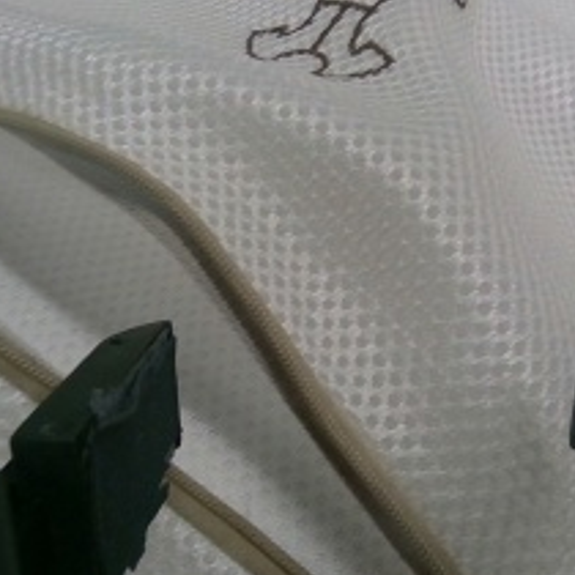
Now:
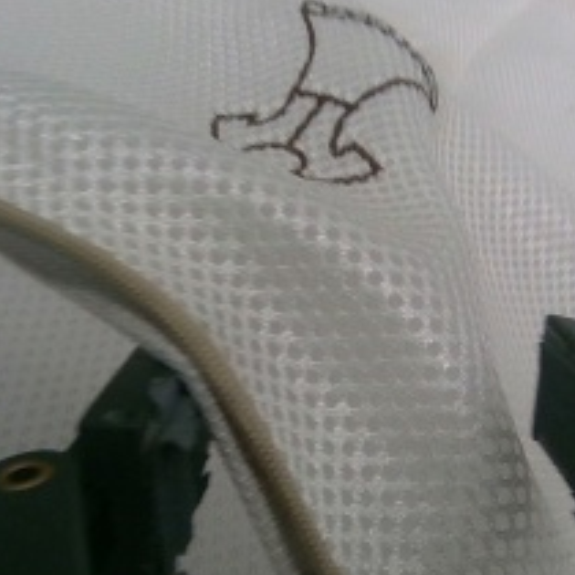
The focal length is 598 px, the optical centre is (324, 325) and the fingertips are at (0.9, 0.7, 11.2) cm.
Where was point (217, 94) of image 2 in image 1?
[253, 13]
